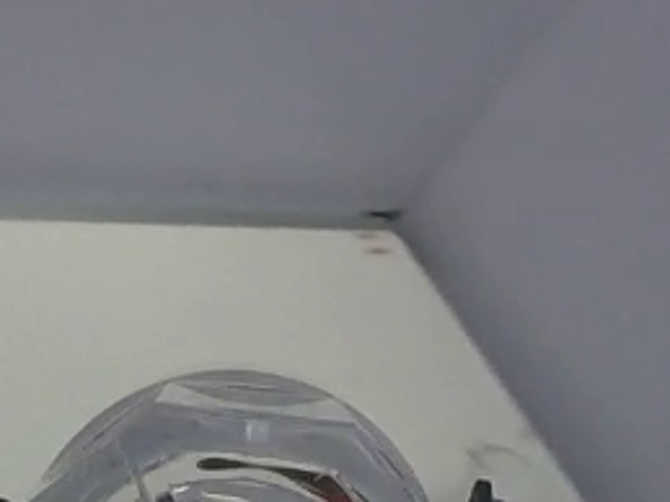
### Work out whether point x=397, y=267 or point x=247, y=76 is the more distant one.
point x=397, y=267

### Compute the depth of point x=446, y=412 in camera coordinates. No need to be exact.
85 centimetres

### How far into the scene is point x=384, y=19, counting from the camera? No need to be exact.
83 centimetres

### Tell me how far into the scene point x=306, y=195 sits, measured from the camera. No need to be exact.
96 centimetres

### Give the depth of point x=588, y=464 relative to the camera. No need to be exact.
92 centimetres

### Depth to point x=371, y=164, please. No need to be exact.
98 centimetres

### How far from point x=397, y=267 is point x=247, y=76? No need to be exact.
27 centimetres

